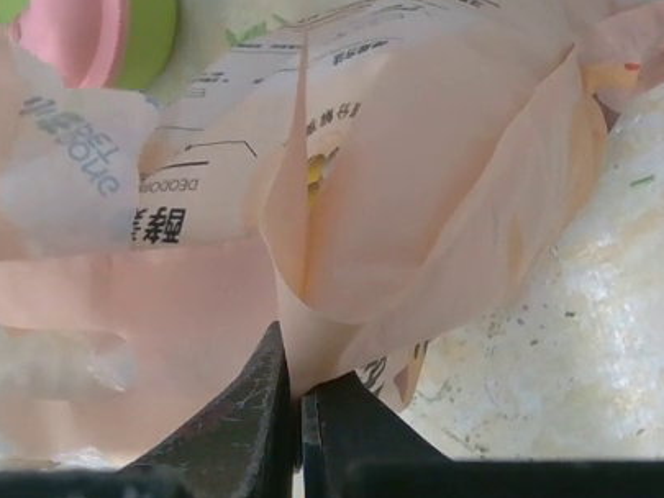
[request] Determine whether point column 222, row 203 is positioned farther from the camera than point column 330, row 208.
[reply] Yes
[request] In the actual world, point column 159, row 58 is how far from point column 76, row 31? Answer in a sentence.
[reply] The distance of point column 159, row 58 from point column 76, row 31 is about 7.7 centimeters.
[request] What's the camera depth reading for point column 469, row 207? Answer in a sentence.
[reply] Point column 469, row 207 lies at roughly 16.7 centimeters from the camera.
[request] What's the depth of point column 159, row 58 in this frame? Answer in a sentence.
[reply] From where the picture was taken, point column 159, row 58 is about 42.4 centimeters away.
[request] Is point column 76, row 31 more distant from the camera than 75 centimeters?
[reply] No
